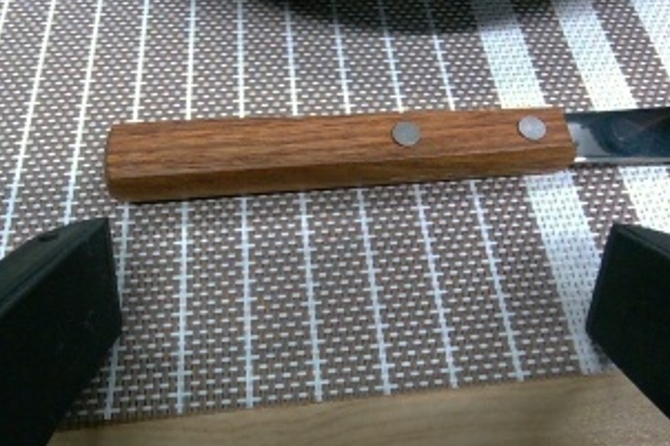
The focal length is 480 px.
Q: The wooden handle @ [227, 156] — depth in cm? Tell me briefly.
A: Somewhere near 9.6 cm.
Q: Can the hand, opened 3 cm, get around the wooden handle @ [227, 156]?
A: yes
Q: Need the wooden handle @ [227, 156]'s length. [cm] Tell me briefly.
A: Roughly 9.6 cm.
